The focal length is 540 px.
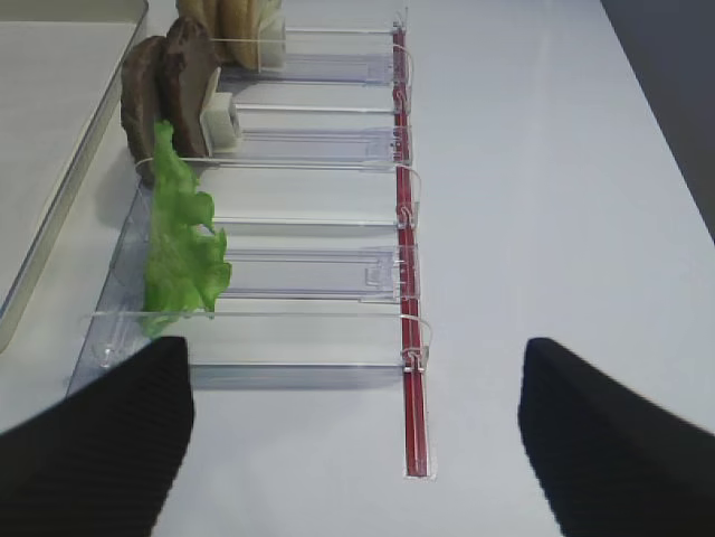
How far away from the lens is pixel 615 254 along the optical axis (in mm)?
355

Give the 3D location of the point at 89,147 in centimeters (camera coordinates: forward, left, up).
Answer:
(40.2, 19.8, 7.6)

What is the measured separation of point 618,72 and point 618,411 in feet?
1.52

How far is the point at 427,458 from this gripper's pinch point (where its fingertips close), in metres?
0.18

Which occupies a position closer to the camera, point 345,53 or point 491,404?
point 491,404

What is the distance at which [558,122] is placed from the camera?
433 millimetres

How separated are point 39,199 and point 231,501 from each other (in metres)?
0.25

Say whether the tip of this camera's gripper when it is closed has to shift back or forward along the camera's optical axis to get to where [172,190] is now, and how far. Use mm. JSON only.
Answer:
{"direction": "forward", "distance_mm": 138}

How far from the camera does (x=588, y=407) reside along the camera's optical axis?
0.09 metres

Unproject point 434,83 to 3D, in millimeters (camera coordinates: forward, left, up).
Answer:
(461, -62, 142)

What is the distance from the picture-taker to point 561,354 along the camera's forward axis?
108mm

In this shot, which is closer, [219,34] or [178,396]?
[178,396]

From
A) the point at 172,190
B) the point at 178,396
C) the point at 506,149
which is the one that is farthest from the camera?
the point at 506,149

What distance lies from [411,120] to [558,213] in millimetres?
135

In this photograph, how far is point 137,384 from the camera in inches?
3.74

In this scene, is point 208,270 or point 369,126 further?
point 369,126

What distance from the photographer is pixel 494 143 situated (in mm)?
417

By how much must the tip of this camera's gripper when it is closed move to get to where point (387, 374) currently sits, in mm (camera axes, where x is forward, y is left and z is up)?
(181, -15, -43)

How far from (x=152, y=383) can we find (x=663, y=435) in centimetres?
8.4

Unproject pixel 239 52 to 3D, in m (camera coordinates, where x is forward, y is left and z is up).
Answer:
(0.424, 0.093, 0.154)

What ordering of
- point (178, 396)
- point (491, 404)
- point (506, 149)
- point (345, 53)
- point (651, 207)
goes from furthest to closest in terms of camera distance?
point (345, 53), point (506, 149), point (651, 207), point (491, 404), point (178, 396)

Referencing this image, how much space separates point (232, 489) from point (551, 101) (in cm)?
37.1

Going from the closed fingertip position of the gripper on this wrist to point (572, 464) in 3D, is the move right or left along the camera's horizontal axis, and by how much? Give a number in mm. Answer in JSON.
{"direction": "right", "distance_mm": 38}

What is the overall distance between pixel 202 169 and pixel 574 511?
0.35 m

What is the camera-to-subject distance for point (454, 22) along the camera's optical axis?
51.7cm

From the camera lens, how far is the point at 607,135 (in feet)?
1.39

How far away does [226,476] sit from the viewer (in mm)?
271
